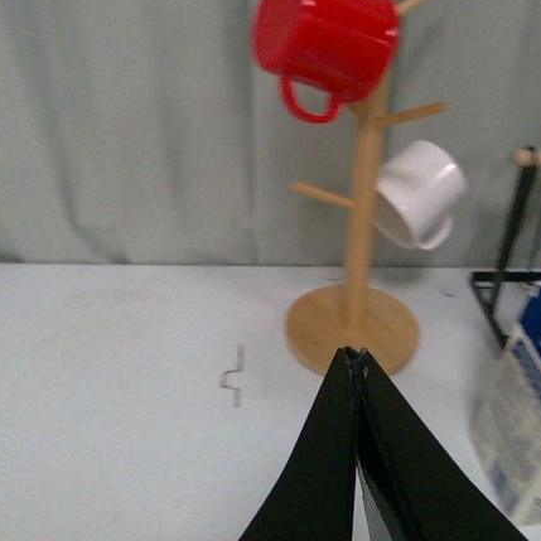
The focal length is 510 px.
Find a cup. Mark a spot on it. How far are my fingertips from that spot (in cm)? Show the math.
Where the fingertips would meet: at (341, 352), depth ~ 10.2 cm
Cup: at (324, 30), depth ~ 28.9 cm
Ahead = object depth - fingertip depth = 28.9 - 10.2 = 18.7 cm
Right of the fingertips ~ 0.7 cm
Down from the fingertips ~ -14.6 cm
Distance = sqrt(ahead**2 + right**2 + down**2) = sqrt(18.7**2 + 0.7**2 + (-14.6)**2) = 23.7 cm
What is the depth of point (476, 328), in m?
0.50
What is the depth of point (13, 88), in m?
0.43
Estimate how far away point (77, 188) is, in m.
0.50
